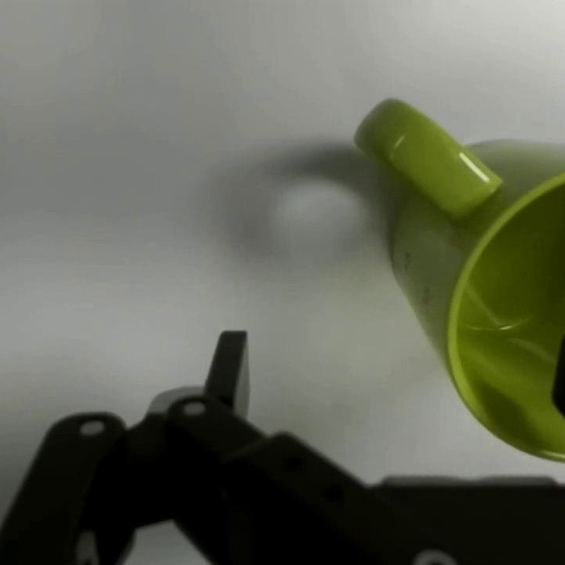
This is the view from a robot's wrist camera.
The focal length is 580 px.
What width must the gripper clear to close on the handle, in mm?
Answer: 17 millimeters
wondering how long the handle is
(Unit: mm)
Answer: 45 millimeters
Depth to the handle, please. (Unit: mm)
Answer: 166 millimeters
